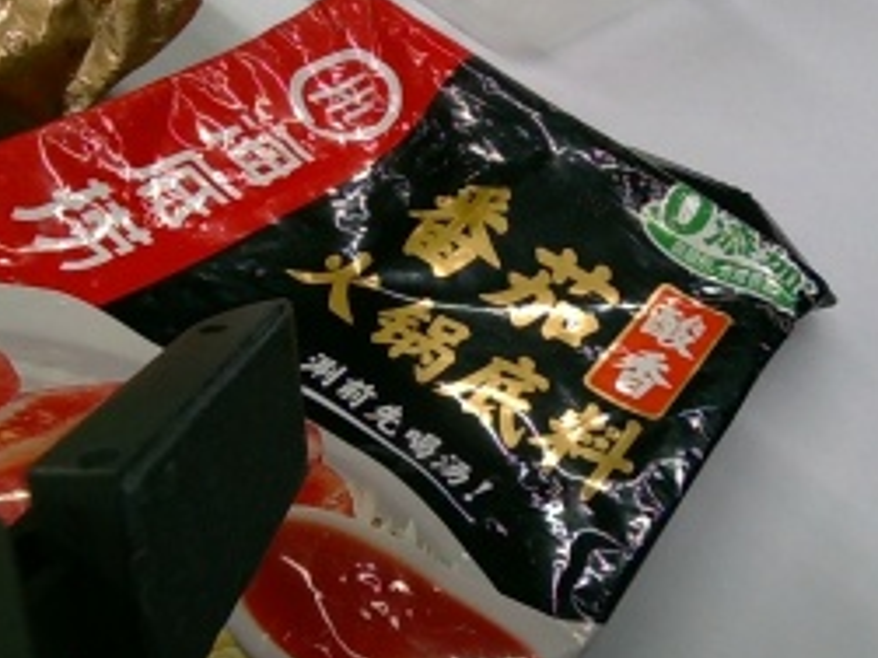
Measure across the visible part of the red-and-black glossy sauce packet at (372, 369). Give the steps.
Physical size ≈ 13.8 cm
Edges: (35, 133), (643, 559)
Size in the image = sqrt((643 - 35)^2 + (559 - 133)^2) = 742 px
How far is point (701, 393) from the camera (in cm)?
14.3
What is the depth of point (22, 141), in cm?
14.3
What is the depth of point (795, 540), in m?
0.161
